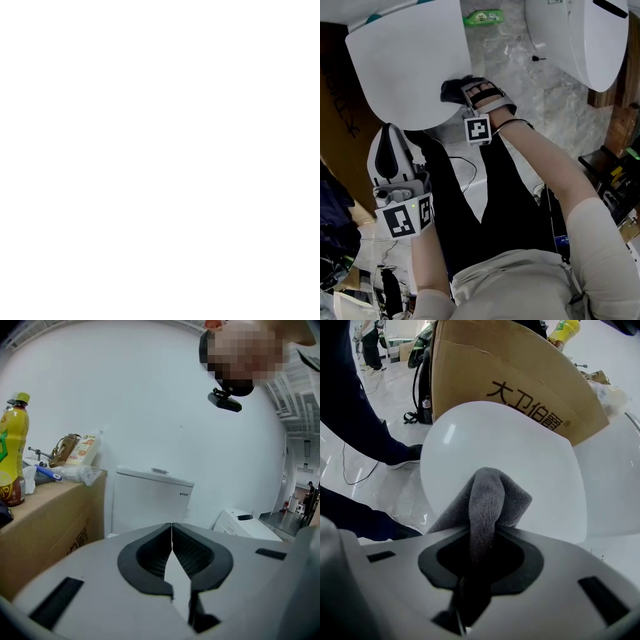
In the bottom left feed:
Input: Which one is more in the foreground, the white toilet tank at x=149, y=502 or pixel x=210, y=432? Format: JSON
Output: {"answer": "white toilet tank at x=149, y=502"}
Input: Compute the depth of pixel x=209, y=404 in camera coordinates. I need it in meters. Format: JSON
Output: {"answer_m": 0.552}
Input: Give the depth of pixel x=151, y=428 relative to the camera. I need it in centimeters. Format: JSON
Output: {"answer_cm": 52.7}
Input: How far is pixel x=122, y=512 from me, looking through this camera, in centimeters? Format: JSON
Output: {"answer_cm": 37.9}
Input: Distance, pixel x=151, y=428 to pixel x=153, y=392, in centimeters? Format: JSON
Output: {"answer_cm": 26.5}
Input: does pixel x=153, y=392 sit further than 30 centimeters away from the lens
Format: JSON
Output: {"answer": true}
